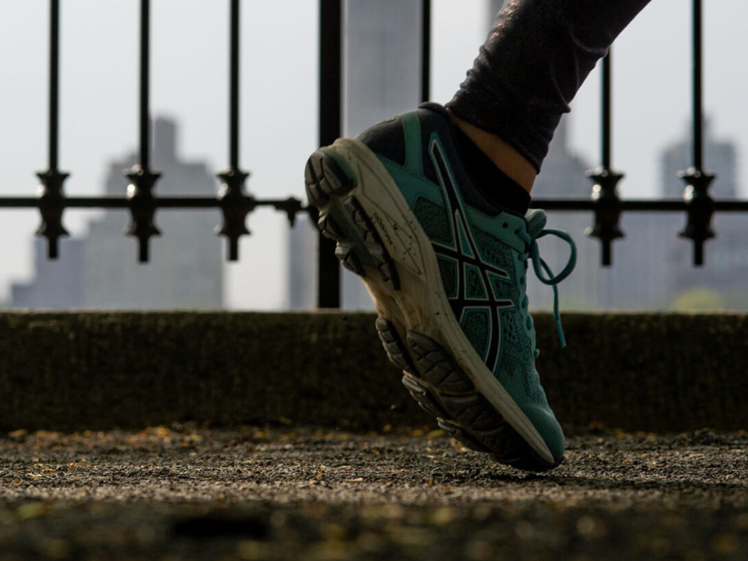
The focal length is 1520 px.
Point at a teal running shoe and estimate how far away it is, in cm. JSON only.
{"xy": [445, 280], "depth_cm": 100.2}
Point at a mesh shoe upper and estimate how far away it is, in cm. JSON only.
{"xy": [473, 253], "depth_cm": 101.7}
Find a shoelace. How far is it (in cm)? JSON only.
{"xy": [544, 267], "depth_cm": 112.4}
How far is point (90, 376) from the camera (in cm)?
129.4
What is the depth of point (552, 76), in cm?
101.0
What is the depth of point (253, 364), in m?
1.295
